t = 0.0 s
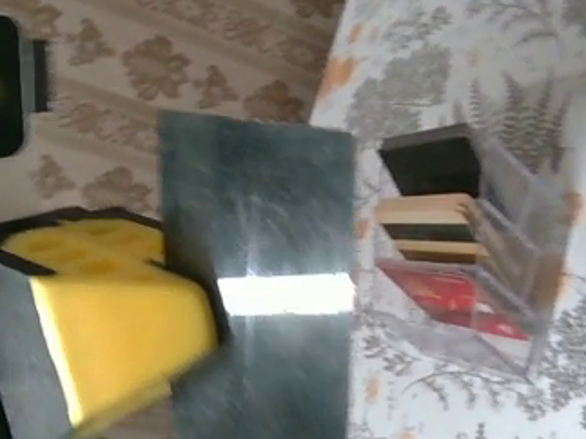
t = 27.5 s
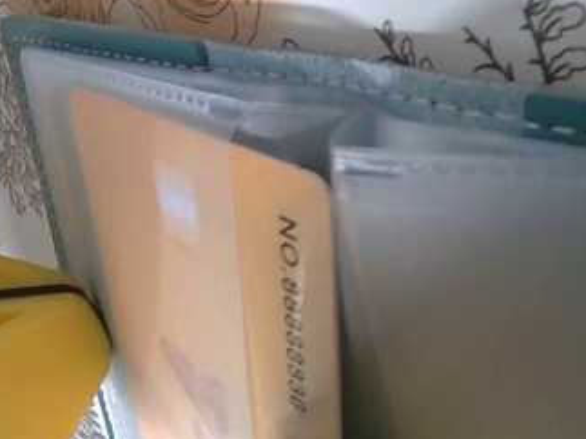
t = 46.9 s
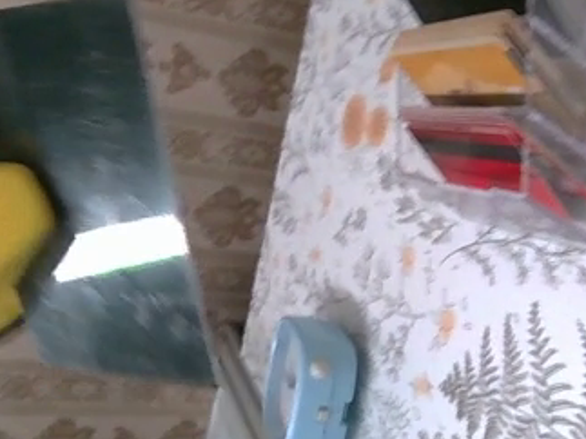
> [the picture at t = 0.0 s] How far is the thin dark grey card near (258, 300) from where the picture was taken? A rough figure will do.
about 15 centimetres
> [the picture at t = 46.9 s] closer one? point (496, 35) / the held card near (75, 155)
the held card near (75, 155)
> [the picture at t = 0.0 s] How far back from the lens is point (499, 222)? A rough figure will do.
about 35 centimetres
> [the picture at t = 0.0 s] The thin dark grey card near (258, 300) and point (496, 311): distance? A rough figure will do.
about 24 centimetres
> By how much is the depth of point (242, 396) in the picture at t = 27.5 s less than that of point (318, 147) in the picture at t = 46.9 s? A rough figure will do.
49 centimetres
